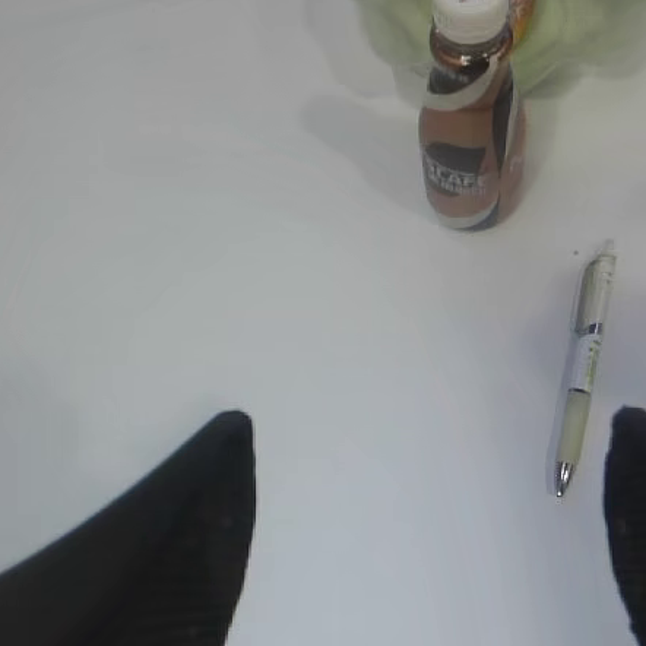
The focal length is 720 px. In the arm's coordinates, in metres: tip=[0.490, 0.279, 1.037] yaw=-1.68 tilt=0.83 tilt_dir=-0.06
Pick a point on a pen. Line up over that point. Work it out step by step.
Pen: pixel (598, 274)
Spot straight below the gripper: (448, 572)
Offset right in the picture ≈ 0.086 m
Offset up in the picture ≈ 0.155 m
Picture right, in the arm's axes = (cos(yaw), sin(yaw)) = (cos(-1.68), sin(-1.68)) = (-0.109, -0.994)
Picture up, in the arm's axes = (-sin(yaw), cos(yaw)) = (0.994, -0.109)
Move = offset right * picture right + offset up * picture up = 0.086 * (-0.109, -0.994) + 0.155 * (0.994, -0.109) = (0.145, -0.102) m
Goal = tip + move = (0.490, 0.279) + (0.145, -0.102) = (0.635, 0.177) m
Distance to move = sqrt(0.145^2 + (-0.102)^2) = 0.177 m
Already lined up (within 0.02 m)? 0.177 >= 0.02, so no
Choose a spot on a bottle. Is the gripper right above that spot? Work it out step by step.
Bottle: pixel (471, 123)
Spot straight below the gripper: (448, 572)
Offset right in the picture ≈ 0.014 m
Offset up in the picture ≈ 0.193 m
Picture right, in the arm's axes = (cos(yaw), sin(yaw)) = (cos(-1.68), sin(-1.68)) = (-0.109, -0.994)
Picture up, in the arm's axes = (-sin(yaw), cos(yaw)) = (0.994, -0.109)
Move = offset right * picture right + offset up * picture up = 0.014 * (-0.109, -0.994) + 0.193 * (0.994, -0.109) = (0.190, -0.035) m
Goal = tip + move = (0.490, 0.279) + (0.190, -0.035) = (0.680, 0.244) m
Distance to move = sqrt(0.190^2 + (-0.035)^2) = 0.193 m
Lined up (within 0.02 m)? 0.193 >= 0.02, so no
